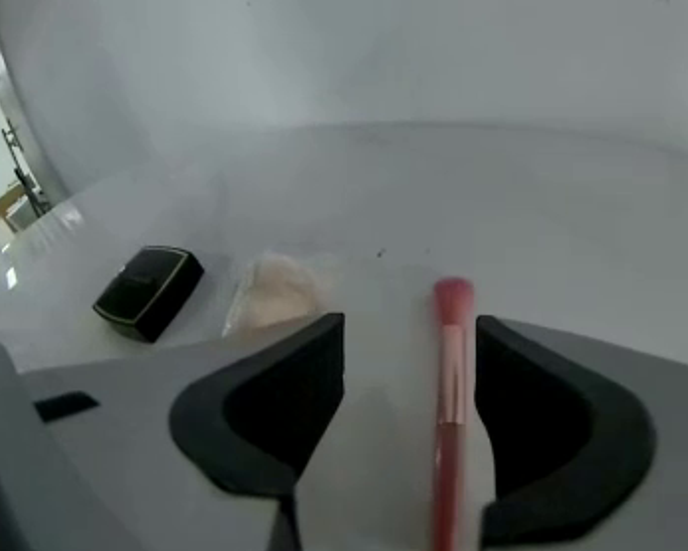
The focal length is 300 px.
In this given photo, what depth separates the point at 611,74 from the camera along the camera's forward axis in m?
0.158

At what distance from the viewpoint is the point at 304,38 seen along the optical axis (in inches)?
11.11

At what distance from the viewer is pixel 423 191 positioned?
0.755ft

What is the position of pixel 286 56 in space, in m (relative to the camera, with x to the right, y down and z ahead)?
(-0.085, -0.264, 0.314)

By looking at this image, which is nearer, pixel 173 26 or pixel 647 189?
pixel 647 189

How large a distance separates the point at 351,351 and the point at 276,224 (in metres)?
0.135

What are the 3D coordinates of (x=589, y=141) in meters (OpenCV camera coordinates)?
(0.236, -0.115, 0.208)

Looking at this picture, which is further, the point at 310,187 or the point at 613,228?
the point at 310,187

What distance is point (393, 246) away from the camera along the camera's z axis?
20.3 cm

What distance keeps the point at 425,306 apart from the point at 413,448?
7.3 cm

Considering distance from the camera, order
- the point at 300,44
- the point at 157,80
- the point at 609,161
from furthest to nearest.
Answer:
the point at 157,80, the point at 300,44, the point at 609,161

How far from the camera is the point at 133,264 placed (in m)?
0.232

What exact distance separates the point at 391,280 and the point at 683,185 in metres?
0.257

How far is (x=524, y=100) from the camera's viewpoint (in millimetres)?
222

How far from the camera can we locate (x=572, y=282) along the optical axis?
0.145 metres

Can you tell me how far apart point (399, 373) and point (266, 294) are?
7.8 centimetres

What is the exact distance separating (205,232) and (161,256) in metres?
0.058

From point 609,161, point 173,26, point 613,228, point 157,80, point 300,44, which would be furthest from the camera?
point 157,80

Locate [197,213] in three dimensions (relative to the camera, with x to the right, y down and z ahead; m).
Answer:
(-0.154, -0.057, 0.307)

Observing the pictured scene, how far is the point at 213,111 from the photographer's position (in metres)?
0.461

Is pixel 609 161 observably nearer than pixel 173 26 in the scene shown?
Yes

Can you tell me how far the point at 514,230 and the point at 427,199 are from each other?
0.240 feet

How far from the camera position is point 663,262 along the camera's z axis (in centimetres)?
12.8
